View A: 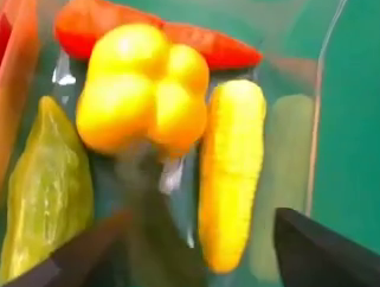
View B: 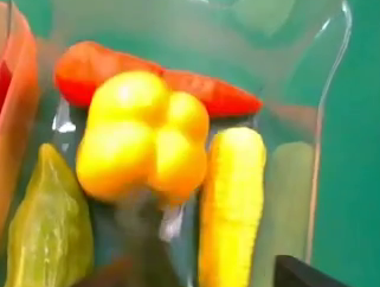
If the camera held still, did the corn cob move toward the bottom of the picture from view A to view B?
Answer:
Yes
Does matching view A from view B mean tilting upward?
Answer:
No
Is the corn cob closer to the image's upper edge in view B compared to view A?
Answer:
No
